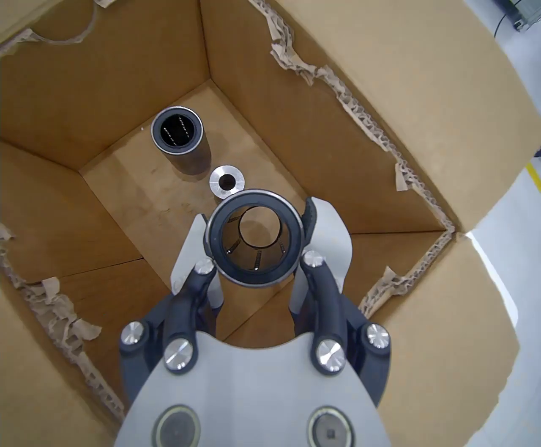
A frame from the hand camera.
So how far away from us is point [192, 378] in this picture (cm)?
5 centimetres.
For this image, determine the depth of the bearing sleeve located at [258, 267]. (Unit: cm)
10 centimetres.
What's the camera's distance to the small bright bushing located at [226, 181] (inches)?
9 inches.
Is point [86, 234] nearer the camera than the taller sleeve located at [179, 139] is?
Yes.
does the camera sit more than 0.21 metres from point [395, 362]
No.
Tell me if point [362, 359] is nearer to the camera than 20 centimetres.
Yes.
